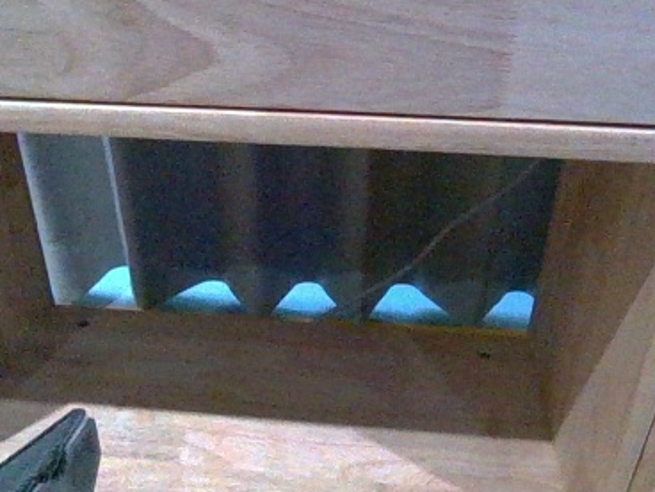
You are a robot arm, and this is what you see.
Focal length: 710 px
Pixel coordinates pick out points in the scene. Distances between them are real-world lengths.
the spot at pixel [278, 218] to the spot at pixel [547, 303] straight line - 12.6 inches.
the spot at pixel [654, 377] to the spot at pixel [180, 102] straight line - 13.2 inches.
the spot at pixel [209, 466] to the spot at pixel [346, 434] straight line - 5.1 inches.
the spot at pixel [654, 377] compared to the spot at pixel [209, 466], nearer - The spot at pixel [654, 377].
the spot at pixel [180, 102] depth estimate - 15.8 inches.
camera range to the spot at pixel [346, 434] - 25.6 inches.
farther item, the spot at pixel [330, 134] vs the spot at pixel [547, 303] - The spot at pixel [547, 303].
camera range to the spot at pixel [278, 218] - 33.5 inches.
